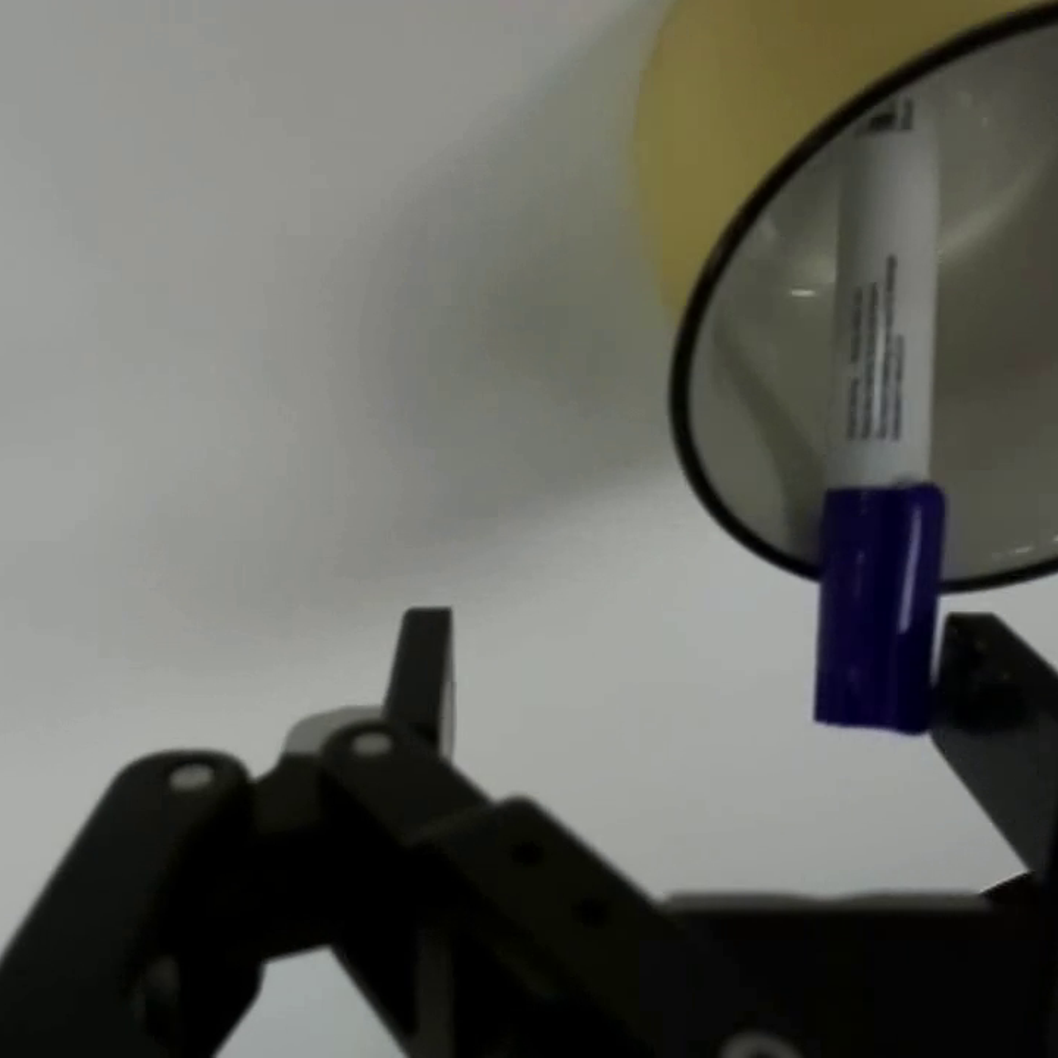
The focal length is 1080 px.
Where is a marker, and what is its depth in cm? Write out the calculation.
Position in the image: (888, 337)
Edge pixels: (831, 411), (932, 418)
Apparent size = sqrt((932 - 831)**2 + (418 - 411)**2) = 101 px
True size ~ 1.6 cm
Depth = focal length * true size / apparent size = 1080 * 1.6 / 101 = 17.1 cm
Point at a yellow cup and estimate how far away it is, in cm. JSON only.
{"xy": [754, 131], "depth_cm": 14.1}
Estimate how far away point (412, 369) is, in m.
0.26
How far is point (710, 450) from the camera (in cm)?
18.1
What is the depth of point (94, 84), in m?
0.20
